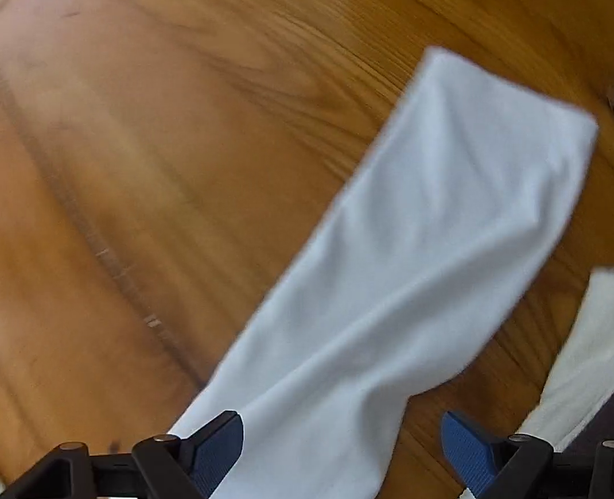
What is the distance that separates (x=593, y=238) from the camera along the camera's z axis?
212 millimetres

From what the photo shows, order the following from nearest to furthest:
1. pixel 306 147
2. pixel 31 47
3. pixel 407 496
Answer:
pixel 407 496 < pixel 306 147 < pixel 31 47

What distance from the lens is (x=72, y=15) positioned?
325 millimetres

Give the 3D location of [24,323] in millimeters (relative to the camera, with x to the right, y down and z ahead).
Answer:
(-207, 44, 263)

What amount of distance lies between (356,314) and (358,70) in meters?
0.15

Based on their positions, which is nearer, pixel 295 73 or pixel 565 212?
pixel 565 212

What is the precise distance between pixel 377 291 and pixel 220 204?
105 mm

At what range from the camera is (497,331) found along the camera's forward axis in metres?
0.21

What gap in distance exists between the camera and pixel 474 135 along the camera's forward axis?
23.5 cm

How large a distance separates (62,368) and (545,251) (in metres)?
0.31

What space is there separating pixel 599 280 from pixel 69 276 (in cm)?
33.2

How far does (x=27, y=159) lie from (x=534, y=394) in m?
0.39

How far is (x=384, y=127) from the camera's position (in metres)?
0.25

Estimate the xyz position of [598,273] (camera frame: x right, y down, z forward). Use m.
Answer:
(0.165, 0.007, 0.206)

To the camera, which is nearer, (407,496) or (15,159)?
(407,496)

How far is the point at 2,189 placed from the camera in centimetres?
29.3

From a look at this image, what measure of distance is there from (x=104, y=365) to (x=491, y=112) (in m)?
0.28

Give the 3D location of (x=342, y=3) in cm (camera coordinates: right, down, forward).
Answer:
(2.1, -17.8, 27.2)

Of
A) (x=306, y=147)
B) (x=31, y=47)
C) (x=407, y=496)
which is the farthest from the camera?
(x=31, y=47)

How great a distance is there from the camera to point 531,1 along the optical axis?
0.25m

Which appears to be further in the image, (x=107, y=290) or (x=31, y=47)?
(x=31, y=47)

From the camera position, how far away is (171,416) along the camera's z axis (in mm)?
232

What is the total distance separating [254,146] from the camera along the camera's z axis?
0.26m
